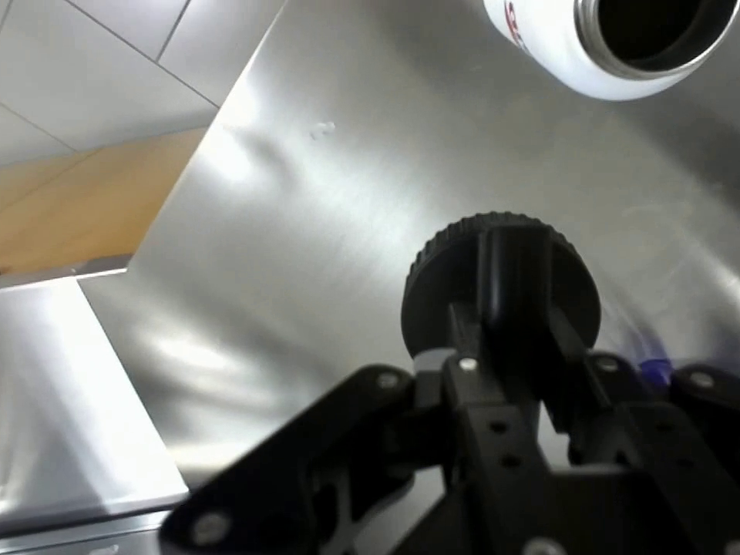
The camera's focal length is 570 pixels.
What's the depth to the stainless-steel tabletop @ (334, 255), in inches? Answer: 21.2 in
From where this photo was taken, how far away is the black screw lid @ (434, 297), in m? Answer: 0.180 m
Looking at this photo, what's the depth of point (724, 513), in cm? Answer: 7.3 cm
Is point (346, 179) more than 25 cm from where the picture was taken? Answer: Yes
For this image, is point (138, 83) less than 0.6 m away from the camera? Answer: No
